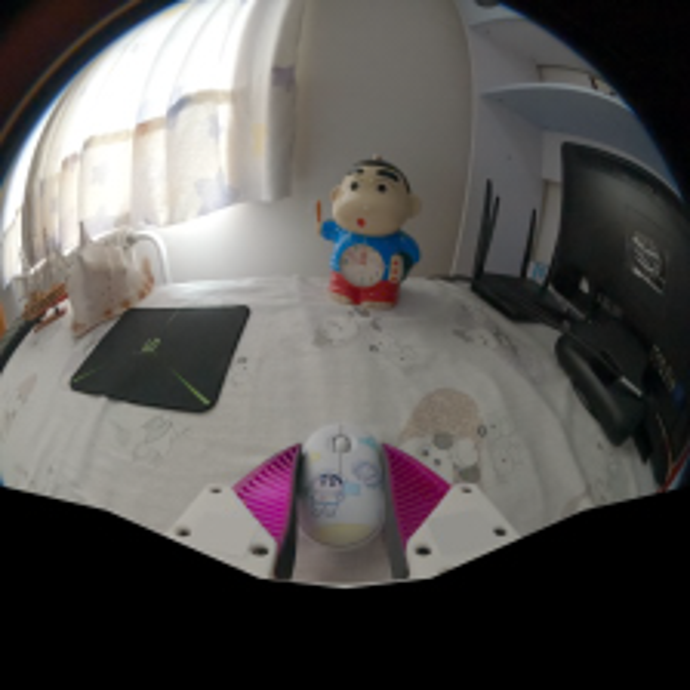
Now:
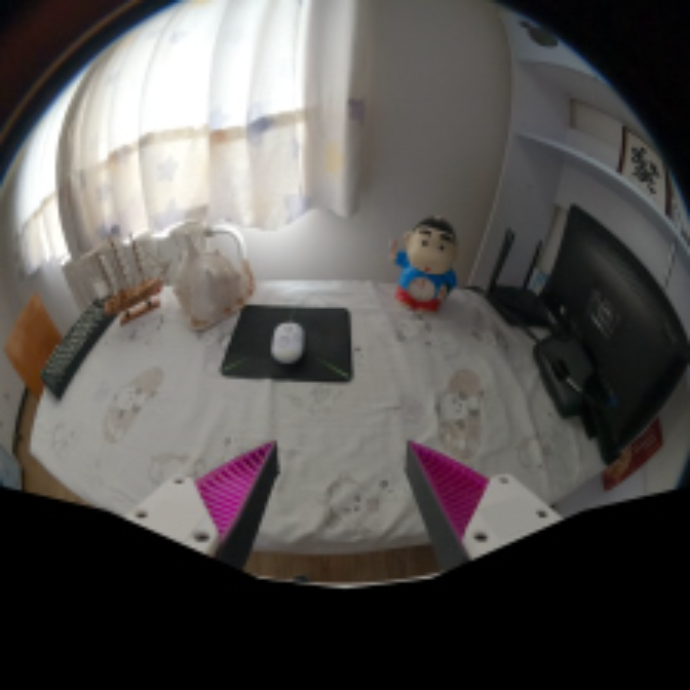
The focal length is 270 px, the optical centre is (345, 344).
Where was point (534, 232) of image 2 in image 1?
[523, 216]
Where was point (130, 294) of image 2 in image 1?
[40, 297]
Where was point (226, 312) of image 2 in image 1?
[106, 315]
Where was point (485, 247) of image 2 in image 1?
[463, 237]
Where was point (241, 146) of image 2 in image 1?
[161, 135]
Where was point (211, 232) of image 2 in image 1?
[133, 239]
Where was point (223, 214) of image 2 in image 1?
[141, 213]
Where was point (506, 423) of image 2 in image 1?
[536, 482]
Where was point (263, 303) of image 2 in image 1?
[149, 305]
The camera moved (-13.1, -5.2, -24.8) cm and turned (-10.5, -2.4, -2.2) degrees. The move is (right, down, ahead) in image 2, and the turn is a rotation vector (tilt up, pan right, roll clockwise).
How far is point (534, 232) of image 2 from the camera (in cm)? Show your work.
In image 1: (523, 216)
Lens distortion: too large to triangulate
Depth by eye ≈ 76.3 cm
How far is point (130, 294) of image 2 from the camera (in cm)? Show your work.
In image 1: (40, 297)
Lens distortion: too large to triangulate
Depth by eye ≈ 50.0 cm
